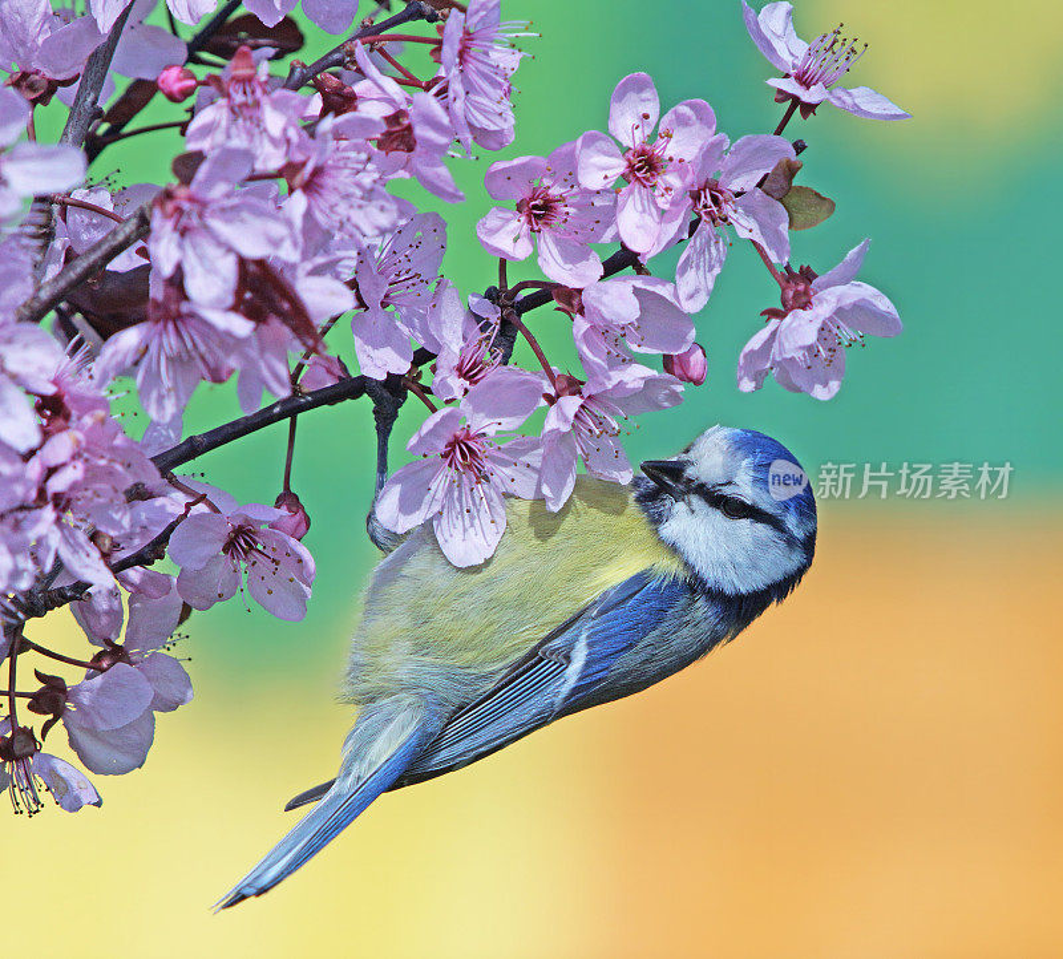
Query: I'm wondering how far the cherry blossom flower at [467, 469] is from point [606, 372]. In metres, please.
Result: 0.029
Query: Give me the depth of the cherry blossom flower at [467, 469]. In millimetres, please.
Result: 254
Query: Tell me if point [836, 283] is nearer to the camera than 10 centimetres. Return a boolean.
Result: False
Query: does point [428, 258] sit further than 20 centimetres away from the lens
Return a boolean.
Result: True
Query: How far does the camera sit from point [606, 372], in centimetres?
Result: 23.7
